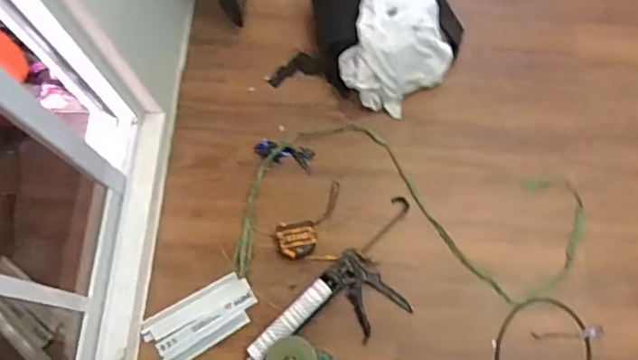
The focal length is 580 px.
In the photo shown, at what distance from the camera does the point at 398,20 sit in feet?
4.266

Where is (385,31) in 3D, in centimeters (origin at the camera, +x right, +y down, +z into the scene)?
(14.8, -33.1, 128.8)

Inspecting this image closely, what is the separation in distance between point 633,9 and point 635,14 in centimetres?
1.2

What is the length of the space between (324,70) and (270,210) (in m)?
0.388

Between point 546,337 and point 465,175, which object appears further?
point 465,175

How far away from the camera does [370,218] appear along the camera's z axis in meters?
1.353

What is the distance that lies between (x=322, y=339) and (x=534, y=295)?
0.481 meters

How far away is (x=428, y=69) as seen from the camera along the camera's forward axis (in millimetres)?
1411

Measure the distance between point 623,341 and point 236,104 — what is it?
105.6 centimetres

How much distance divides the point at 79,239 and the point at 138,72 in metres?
0.406

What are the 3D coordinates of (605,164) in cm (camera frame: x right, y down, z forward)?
(66.8, -3.7, 134.6)

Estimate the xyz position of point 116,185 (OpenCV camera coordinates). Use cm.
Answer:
(-47.0, 1.4, 134.0)

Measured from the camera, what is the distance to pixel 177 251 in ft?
4.457

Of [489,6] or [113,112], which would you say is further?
[489,6]

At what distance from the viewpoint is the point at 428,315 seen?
1.278m

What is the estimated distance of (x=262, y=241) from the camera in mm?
1336

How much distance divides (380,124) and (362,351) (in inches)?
21.39

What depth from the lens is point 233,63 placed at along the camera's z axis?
1491 mm

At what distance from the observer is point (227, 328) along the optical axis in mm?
1290

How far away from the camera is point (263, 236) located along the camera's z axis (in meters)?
1.339
